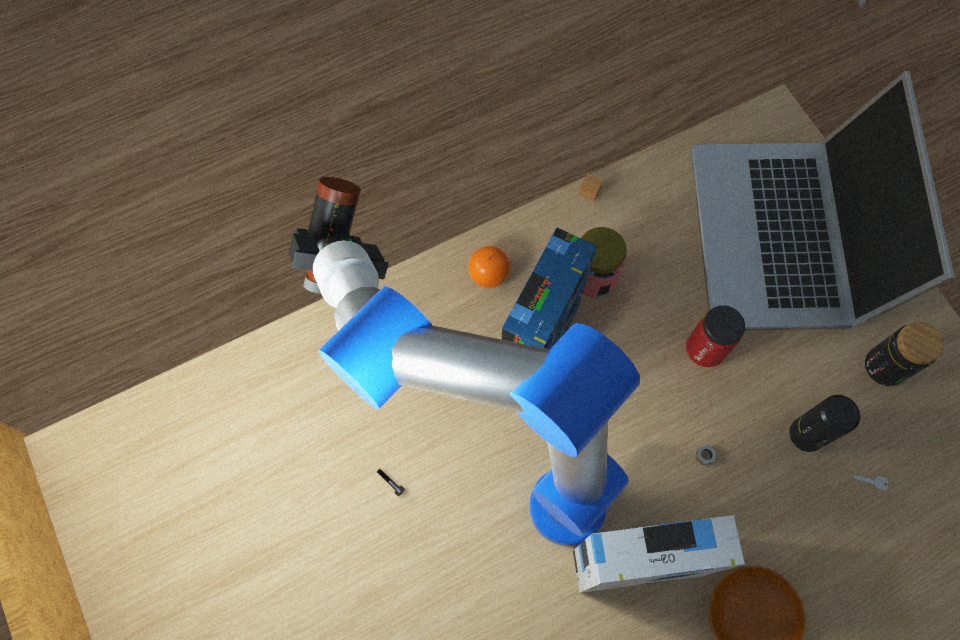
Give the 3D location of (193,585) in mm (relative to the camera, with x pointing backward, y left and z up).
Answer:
(-1216, 402, -372)

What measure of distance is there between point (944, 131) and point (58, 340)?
225.2cm

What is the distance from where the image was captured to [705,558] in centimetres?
101.4

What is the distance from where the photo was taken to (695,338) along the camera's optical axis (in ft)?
4.177

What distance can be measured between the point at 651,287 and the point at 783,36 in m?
1.309

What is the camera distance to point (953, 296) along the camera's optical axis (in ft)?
6.792

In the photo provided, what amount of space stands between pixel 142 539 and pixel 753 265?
100.6 cm

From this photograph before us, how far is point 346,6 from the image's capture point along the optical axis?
2.361 m

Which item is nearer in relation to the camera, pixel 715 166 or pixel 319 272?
pixel 319 272

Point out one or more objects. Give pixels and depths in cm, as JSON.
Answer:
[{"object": "jar", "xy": [715, 336], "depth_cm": 122.0}, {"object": "laptop", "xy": [823, 221], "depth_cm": 139.6}]

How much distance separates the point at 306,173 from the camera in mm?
2185

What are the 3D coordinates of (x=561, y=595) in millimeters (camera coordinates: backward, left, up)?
(-1211, -114, -385)

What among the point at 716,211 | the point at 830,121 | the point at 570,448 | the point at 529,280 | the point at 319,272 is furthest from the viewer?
the point at 830,121

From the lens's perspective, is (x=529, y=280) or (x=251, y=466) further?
(x=251, y=466)

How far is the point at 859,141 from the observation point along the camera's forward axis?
1.352 meters

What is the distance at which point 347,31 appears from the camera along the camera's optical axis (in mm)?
2333

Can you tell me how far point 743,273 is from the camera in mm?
1366

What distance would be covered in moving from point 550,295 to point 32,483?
0.789 meters
